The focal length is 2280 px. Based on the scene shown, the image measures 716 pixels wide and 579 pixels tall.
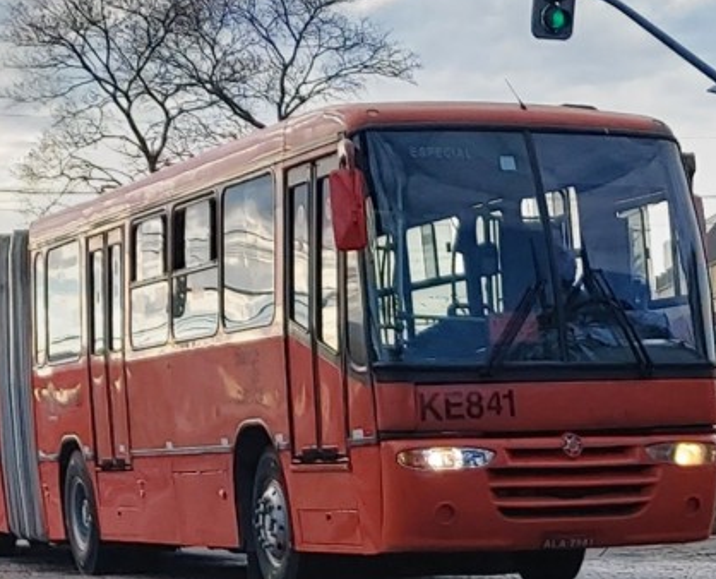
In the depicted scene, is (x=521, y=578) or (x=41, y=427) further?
(x=41, y=427)

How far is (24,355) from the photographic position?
2149 centimetres

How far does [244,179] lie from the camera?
15.7 m

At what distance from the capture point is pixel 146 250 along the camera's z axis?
1777cm

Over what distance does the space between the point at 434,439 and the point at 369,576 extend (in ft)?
12.3

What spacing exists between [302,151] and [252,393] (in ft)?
5.73

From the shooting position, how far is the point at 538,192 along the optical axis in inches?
549

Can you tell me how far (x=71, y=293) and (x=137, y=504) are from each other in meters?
2.63

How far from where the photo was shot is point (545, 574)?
15.7m

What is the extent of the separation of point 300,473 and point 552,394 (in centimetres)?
190

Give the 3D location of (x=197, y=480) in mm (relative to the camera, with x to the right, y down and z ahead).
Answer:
(-1162, 1386, 16506)

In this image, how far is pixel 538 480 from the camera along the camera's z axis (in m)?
13.4

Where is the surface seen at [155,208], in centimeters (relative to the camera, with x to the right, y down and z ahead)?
(-157, -63, 1761)

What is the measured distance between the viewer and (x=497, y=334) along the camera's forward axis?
527 inches

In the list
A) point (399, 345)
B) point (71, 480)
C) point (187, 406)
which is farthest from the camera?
point (71, 480)

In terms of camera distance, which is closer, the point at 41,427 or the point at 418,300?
the point at 418,300

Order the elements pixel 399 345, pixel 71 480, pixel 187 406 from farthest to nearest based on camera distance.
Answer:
pixel 71 480
pixel 187 406
pixel 399 345

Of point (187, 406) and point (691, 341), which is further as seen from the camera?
point (187, 406)

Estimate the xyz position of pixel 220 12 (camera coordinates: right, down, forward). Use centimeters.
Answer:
(-317, -637, 5238)

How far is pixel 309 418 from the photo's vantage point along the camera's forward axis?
46.7 feet

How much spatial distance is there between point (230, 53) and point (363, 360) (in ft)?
129

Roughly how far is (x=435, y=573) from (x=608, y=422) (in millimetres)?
2007

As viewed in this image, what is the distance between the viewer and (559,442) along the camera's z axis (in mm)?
13391
